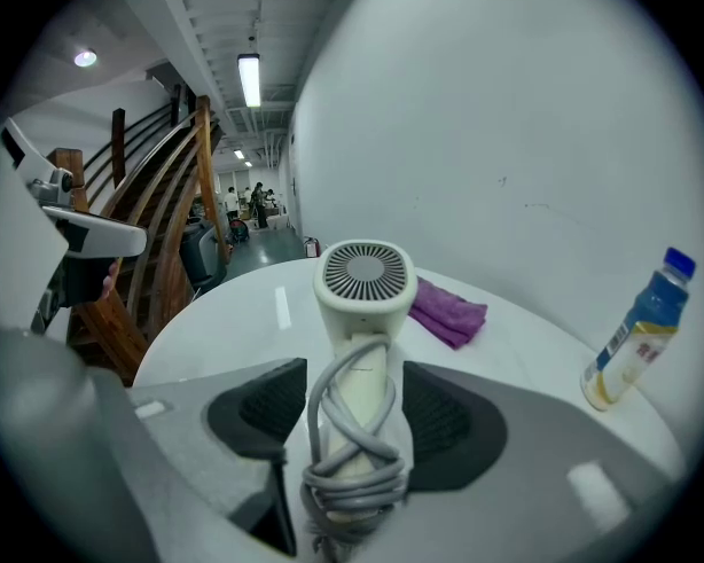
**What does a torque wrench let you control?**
It lets you control how tightly a bolt or nut is fastened.

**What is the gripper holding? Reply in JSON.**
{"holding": "hair dryer"}

**Distance from the spot at [320, 219] to the hair dryer at [364, 284]?**
The straight-line distance between the hair dryer at [364, 284] and the spot at [320, 219] is 63.9 inches.

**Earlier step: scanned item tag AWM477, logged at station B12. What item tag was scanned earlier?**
AWM477

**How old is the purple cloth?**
Can't tell from the photo

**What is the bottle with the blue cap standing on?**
The white table

